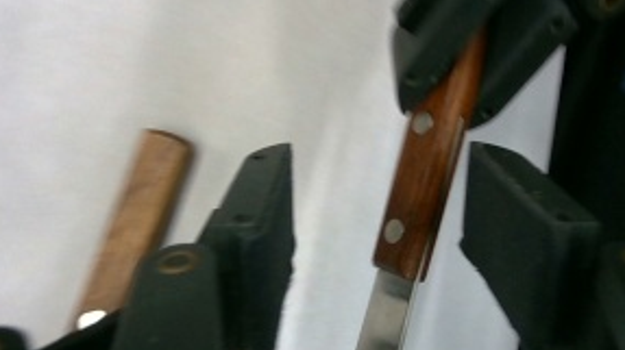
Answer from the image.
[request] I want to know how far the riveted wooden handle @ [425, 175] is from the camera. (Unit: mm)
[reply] 114 mm
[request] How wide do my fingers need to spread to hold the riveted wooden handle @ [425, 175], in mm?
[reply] 14 mm
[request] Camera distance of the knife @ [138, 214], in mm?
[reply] 149 mm
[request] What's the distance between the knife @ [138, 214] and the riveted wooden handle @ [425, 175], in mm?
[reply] 92 mm
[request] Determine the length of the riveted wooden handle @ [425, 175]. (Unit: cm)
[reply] 5.4 cm
